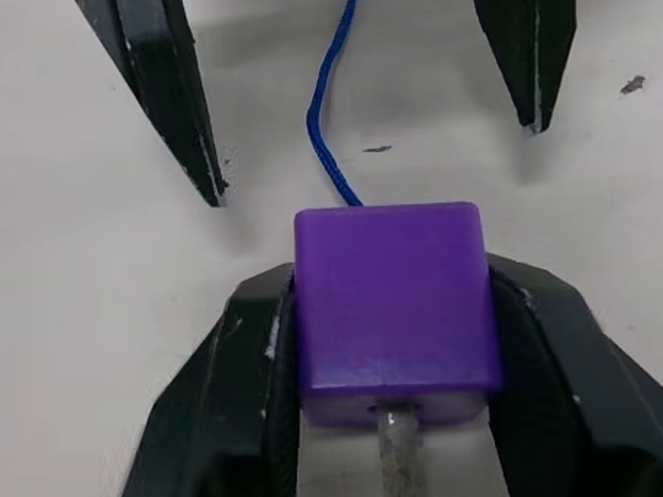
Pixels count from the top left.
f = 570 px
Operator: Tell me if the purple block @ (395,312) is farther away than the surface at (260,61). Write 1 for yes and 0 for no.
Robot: 0
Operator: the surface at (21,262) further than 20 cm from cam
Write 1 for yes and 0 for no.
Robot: 0
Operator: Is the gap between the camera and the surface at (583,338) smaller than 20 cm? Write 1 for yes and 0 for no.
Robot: 1
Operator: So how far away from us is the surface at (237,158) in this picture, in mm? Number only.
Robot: 126
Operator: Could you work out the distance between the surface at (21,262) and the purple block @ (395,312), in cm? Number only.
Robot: 8.3
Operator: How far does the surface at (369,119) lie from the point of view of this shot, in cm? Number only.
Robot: 12.9
